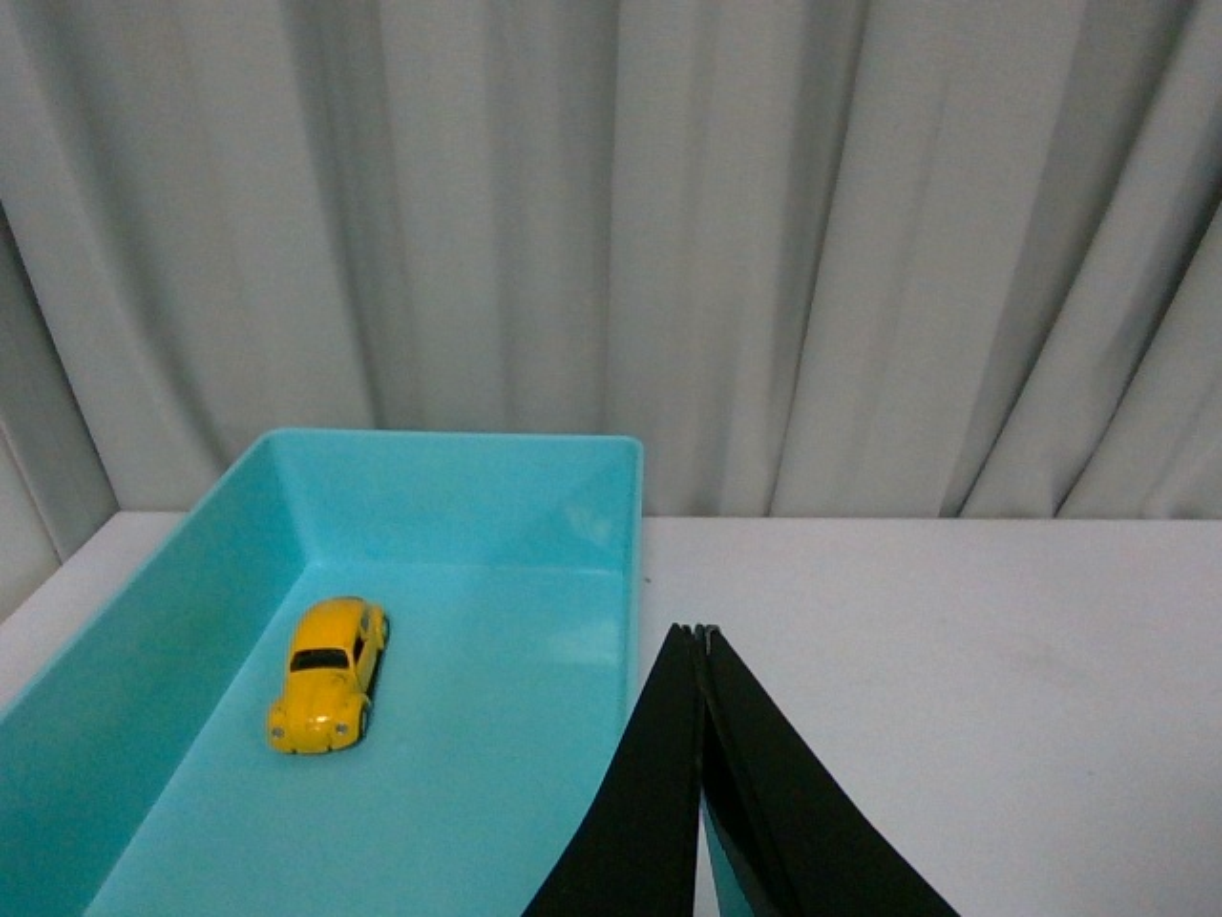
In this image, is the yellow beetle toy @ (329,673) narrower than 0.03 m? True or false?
False.
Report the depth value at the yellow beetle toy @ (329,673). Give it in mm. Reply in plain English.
In this image, the depth of the yellow beetle toy @ (329,673) is roughly 392 mm.
